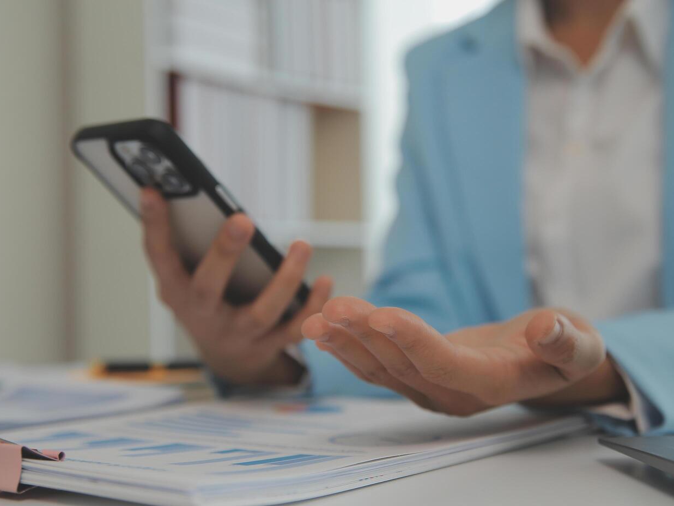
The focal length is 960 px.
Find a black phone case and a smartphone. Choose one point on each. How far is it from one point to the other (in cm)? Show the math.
Black phone case: at (187, 172), depth: about 47.7 cm
Smartphone: at (183, 197), depth: about 50.6 cm
Difference across the image: about 1.2 cm
Depth difference = 50.6 - 47.7 = 2.9 cm
Distance = sqrt(difference across the image^2 + depth difference^2) = sqrt(1.2^2 + 2.9^2) = 3.1 cm
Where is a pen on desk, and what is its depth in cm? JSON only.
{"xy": [144, 368], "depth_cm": 69.4}
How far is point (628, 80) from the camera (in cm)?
72.6
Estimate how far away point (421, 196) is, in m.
0.78
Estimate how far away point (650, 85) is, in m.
0.72
